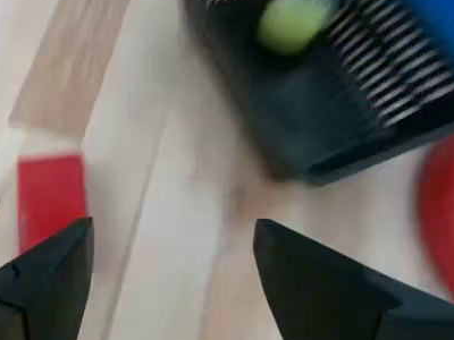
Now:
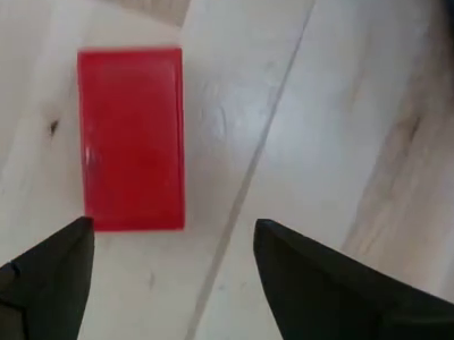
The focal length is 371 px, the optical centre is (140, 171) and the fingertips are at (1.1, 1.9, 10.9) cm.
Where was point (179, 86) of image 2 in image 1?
[82, 178]
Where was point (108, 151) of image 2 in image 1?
[37, 216]
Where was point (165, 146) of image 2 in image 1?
[75, 212]
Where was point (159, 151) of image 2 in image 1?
[71, 215]
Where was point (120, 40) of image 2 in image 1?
[44, 151]
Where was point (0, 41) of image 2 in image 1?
out of view
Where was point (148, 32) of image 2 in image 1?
[61, 146]
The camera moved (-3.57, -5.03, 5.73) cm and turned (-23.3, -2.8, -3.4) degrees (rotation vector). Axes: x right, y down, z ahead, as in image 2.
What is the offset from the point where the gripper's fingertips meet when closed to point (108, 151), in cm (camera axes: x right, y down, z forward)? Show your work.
In image 1: (37, 216)
Lens distortion: small
Without the rotation = (37, 216) rotated by (23.3, 2.8, 3.4) degrees = (55, 56)
Shift in y = 56 - 151 = -95 px
Pixels from centre = 56 - 171 = -115 px
Depth = (focal length * move down - pixels from centre * move ahead) / shift = (371 * (-5.03) - (-115) * 5.73) / (-95) = (-1866.13 - (-658.95)) / (-95) = -1207.18 / (-95) = 12.7 cm
Right of the camera = (x - centre x) * depth / focal length = (108 - 140) * 12.7 / 371 = -1.1 cm
Down from the camera = (y - centre y) * depth / focal length = (151 - 171) * 12.7 / 371 = -0.7 cm
Offset = (right, down, depth) - fingertips = (-1.1, -0.7, 12.7) - (1.1, 1.9, 10.9) = (-2.2, -2.6, 1.8) cm
Would closing now pinch that exact spot? no
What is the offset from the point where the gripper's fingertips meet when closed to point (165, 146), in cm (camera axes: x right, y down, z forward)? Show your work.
In image 1: (75, 212)
Lens distortion: small
Without the rotation = (75, 212) rotated by (23.3, 2.8, 3.4) degrees = (94, 54)
Shift in y = 54 - 146 = -92 px
Pixels from centre = 54 - 171 = -117 px
Depth = (focal length * move down - pixels from centre * move ahead) / shift = (371 * (-5.03) - (-117) * 5.73) / (-92) = (-1866.13 - (-670.41)) / (-92) = -1195.72 / (-92) = 13.0 cm
Right of the camera = (x - centre x) * depth / focal length = (165 - 140) * 13.0 / 371 = 0.9 cm
Down from the camera = (y - centre y) * depth / focal length = (146 - 171) * 13.0 / 371 = -0.9 cm
Offset = (right, down, depth) - fingertips = (0.9, -0.9, 13.0) - (1.1, 1.9, 10.9) = (-0.2, -2.8, 2.1) cm
Would closing now pinch that exact spot? no
